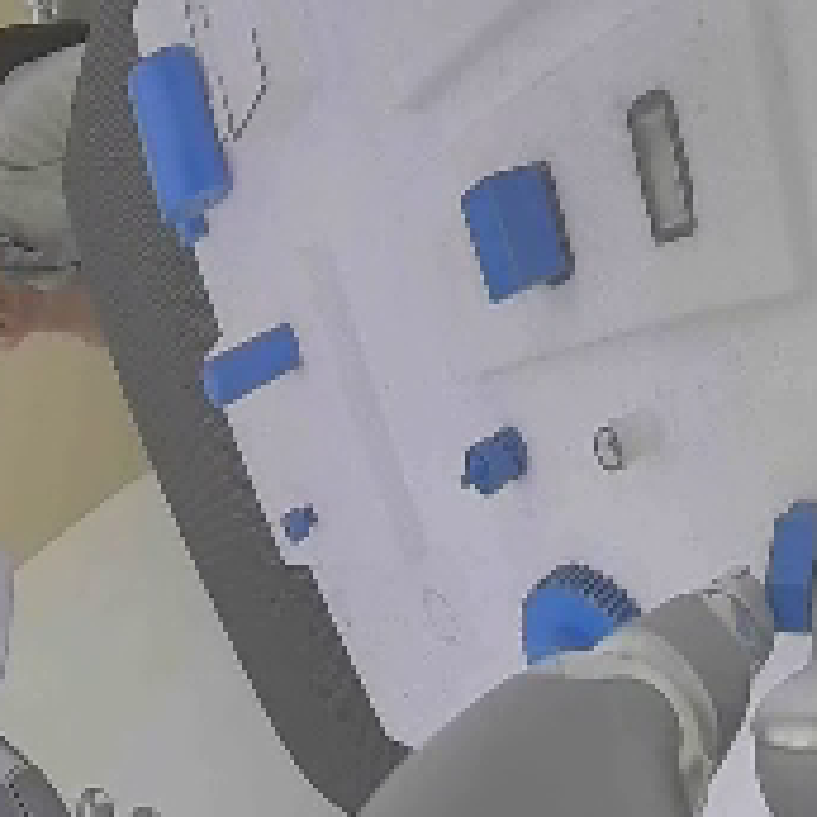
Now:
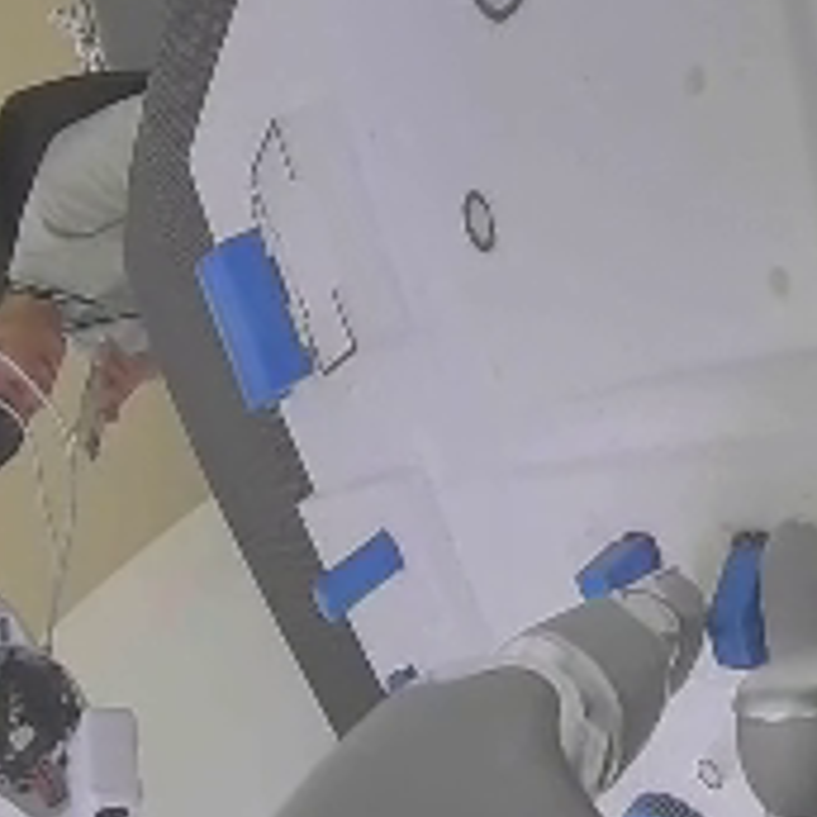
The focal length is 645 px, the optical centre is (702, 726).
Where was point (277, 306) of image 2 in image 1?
[201, 111]
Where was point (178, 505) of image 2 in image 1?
[110, 481]
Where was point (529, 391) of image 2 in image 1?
[433, 68]
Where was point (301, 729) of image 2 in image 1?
[230, 715]
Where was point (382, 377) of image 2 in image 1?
[295, 149]
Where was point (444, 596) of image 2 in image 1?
[341, 379]
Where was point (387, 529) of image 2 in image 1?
[288, 322]
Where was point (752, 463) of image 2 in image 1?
[650, 28]
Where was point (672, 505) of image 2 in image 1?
[568, 116]
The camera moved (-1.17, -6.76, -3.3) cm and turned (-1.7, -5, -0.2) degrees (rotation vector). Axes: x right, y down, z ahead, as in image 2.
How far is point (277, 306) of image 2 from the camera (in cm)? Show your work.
Same point in image 1: (201, 111)
Lens distortion: too large to triangulate
Depth ≈ 21.7 cm
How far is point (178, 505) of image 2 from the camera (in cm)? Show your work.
Same point in image 1: (110, 481)
Lens distortion: too large to triangulate
Depth ≈ 120.4 cm
